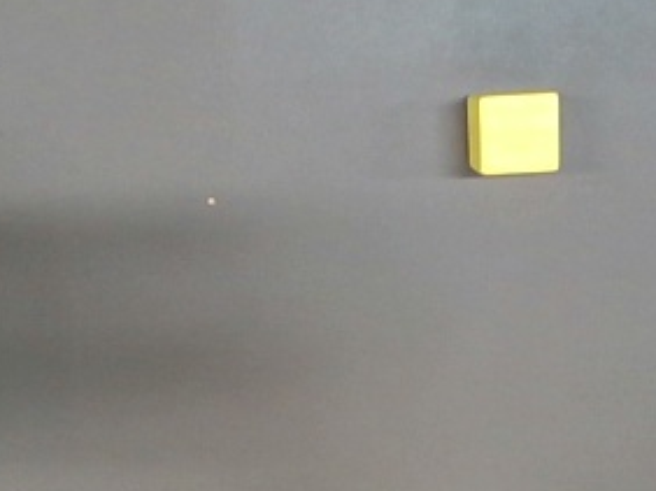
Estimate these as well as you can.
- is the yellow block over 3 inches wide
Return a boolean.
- False
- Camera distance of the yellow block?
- 22.0 inches.
